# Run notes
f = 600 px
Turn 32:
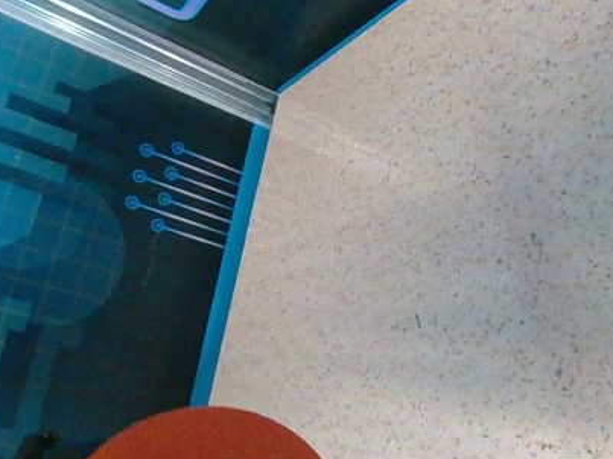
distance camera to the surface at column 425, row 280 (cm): 42.5
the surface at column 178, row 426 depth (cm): 10.3
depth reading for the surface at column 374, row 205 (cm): 51.4
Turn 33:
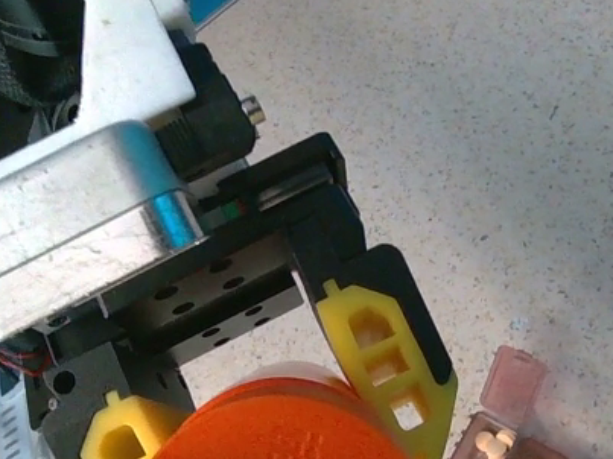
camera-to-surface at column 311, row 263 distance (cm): 15.3
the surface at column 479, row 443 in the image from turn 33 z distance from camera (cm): 32.1
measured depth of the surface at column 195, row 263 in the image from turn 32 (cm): 78.9
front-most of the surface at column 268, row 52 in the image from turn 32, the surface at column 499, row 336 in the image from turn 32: surface at column 499, row 336 in the image from turn 32
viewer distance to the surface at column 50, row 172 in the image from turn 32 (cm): 71.2
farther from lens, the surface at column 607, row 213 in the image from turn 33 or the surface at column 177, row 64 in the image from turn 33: surface at column 607, row 213 in the image from turn 33
